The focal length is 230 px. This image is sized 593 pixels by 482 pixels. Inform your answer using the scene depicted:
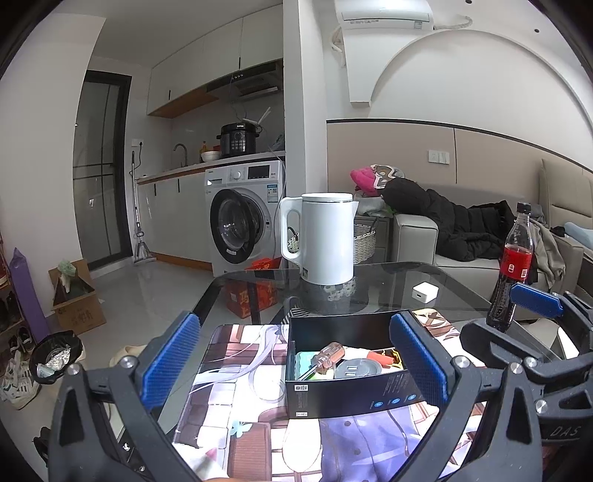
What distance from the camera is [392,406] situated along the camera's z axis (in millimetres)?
198

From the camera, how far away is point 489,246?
0.86 metres

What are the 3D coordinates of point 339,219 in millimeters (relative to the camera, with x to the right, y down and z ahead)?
(105, -64, 531)

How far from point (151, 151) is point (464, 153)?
10.177 ft

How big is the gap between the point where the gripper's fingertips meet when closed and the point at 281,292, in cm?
41.3

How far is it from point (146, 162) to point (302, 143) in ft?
6.41

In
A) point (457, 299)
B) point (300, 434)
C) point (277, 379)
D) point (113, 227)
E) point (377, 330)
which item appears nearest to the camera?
point (300, 434)

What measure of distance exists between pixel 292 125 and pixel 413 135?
95.1 centimetres

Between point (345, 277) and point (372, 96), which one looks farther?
point (372, 96)

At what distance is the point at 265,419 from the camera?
20.2cm

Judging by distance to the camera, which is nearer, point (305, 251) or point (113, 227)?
point (305, 251)

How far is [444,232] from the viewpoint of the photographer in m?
0.94

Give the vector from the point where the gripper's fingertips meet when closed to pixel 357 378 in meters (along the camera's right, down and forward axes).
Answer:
(0.059, 0.089, 0.051)

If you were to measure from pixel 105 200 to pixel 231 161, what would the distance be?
152.4 centimetres

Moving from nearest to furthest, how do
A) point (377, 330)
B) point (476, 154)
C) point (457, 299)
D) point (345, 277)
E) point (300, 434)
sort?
point (300, 434) → point (377, 330) → point (457, 299) → point (345, 277) → point (476, 154)

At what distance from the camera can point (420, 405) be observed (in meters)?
0.19

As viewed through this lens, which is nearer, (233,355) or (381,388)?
(381,388)

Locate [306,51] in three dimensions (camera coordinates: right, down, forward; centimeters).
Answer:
(7.5, -130.9, 110.7)

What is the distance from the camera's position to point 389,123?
4.797 ft

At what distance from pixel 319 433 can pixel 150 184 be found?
2437 mm

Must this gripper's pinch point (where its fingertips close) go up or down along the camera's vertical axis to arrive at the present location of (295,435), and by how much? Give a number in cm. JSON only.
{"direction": "down", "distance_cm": 16.5}

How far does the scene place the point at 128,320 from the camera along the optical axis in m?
1.06

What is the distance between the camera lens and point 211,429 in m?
0.18

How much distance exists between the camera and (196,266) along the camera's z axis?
1.91 m

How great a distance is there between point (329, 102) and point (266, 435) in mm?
2008

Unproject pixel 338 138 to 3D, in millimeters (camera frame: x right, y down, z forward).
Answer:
(341, -858, 1641)

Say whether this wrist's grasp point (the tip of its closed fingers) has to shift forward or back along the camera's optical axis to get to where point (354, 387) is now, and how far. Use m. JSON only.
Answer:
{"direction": "forward", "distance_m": 0.055}
